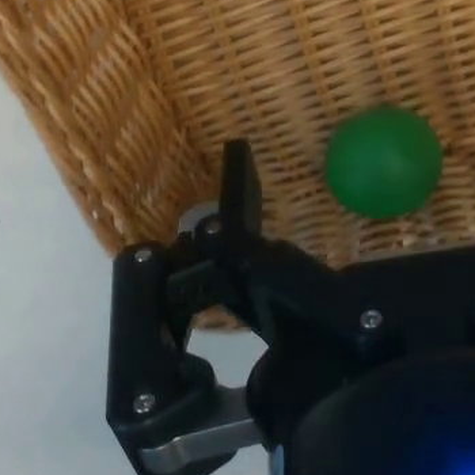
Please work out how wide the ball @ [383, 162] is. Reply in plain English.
Probably around 1.7 in.
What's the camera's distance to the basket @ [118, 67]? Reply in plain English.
Roughly 11.9 in from the viewpoint.
